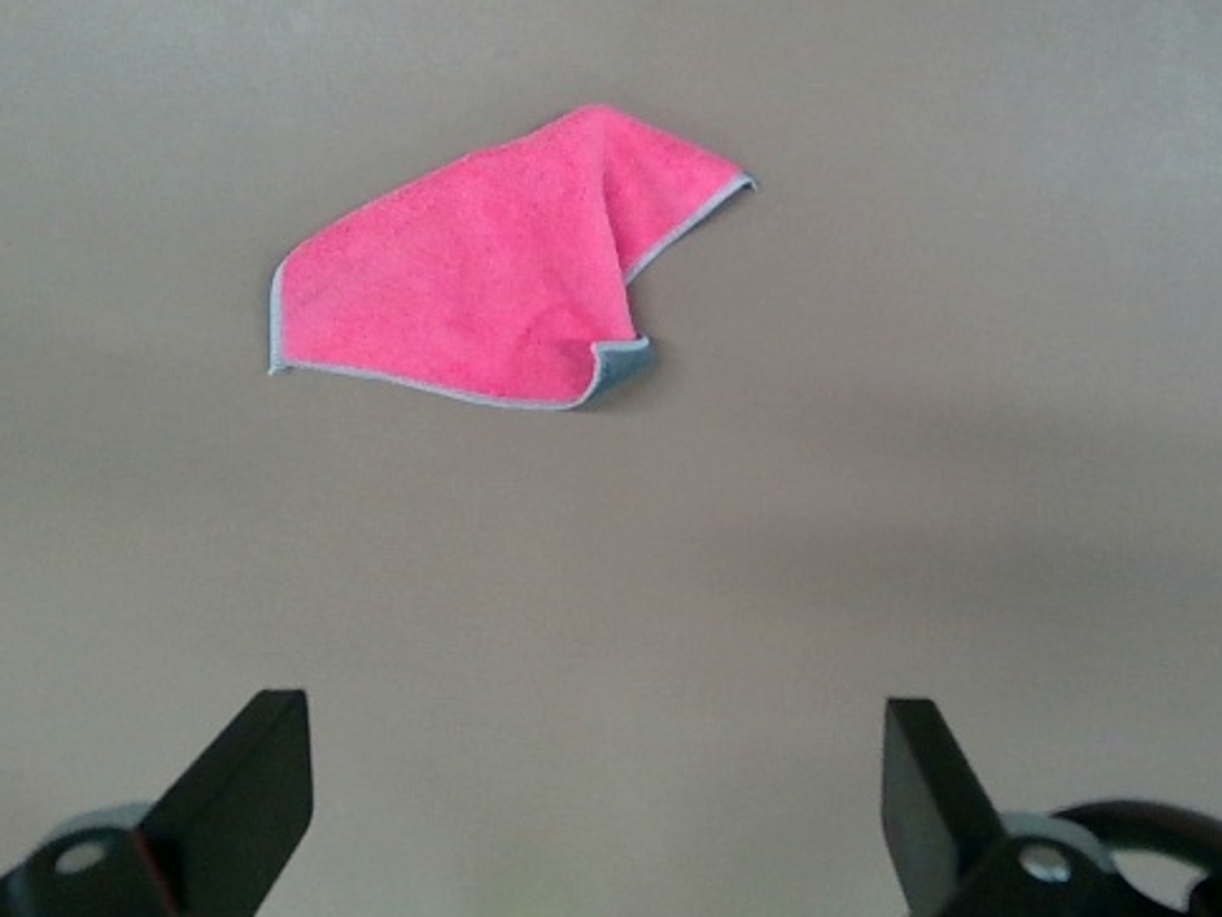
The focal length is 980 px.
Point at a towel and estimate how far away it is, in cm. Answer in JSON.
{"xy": [503, 281], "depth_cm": 55.8}
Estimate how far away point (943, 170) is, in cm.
55.6
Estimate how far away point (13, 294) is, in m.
0.565
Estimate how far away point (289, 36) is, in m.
0.538
